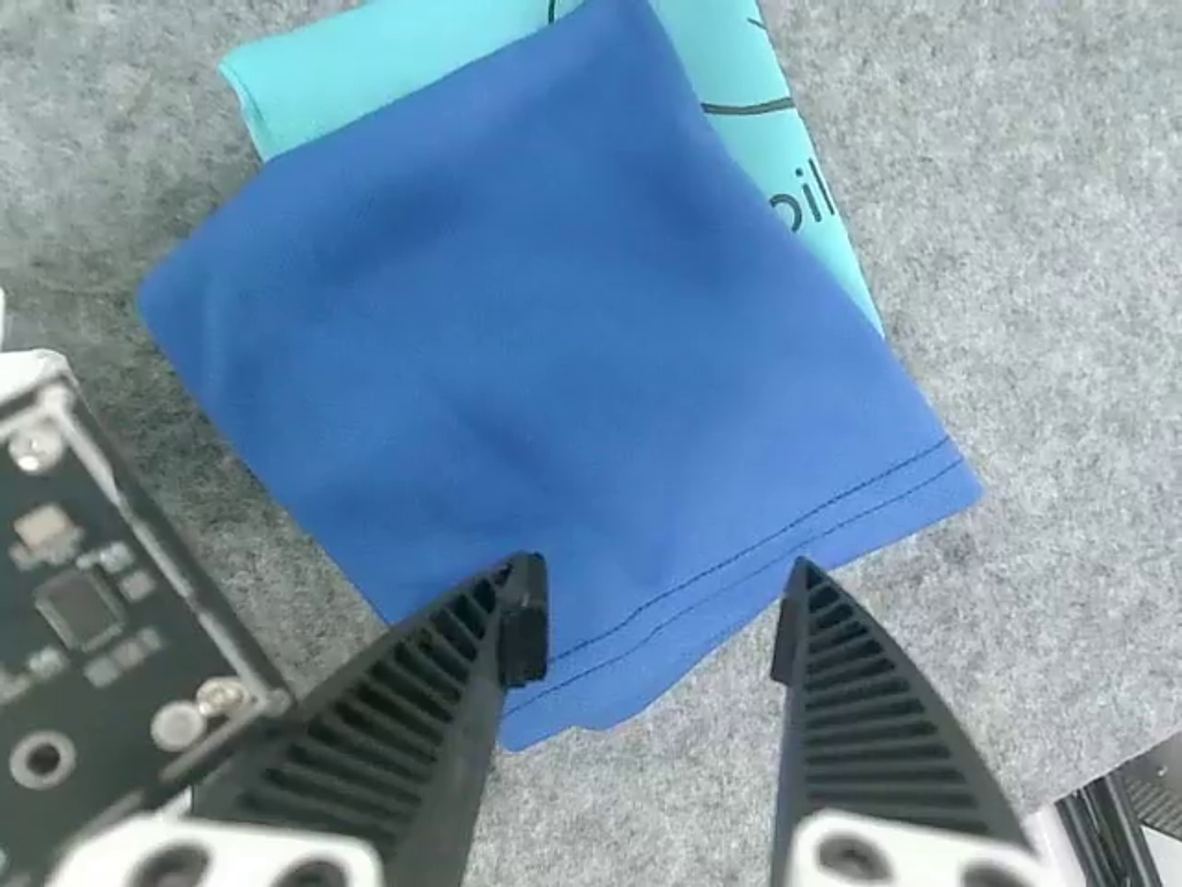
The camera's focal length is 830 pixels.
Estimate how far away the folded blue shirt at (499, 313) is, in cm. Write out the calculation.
Physical span ~ 15.9 cm
Endpoints: (363, 119), (725, 635)
Span in pixels = sqrt((725 - 363)**2 + (635 - 119)**2) = 630 px
Distance from the camera = focal length * physical span / span in pixels = 830 * 15.9 / 630 = 20.9 cm
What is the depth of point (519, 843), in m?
0.25
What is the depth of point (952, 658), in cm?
29.0
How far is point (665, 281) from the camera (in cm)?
21.5
